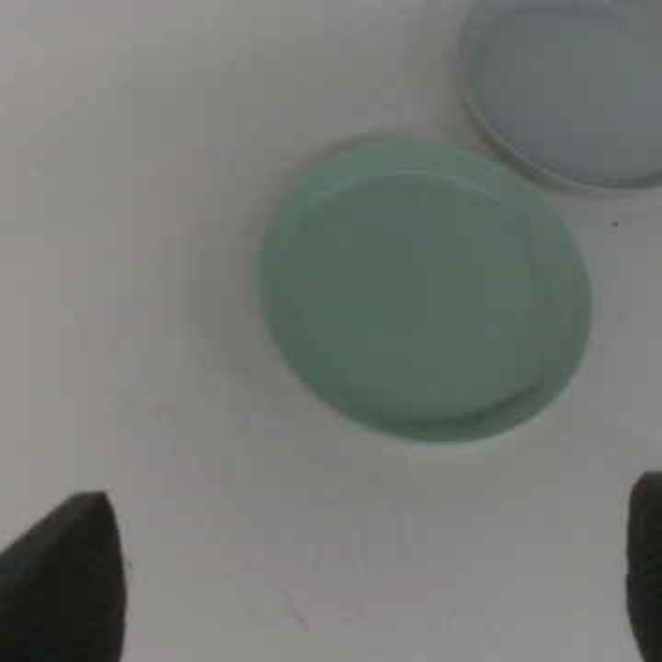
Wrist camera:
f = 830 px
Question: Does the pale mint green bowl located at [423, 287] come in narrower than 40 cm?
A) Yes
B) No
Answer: A

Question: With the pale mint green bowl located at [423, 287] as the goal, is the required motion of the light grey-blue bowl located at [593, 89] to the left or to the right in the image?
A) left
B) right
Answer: A

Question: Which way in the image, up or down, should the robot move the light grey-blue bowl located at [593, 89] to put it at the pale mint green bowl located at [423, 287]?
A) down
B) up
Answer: A

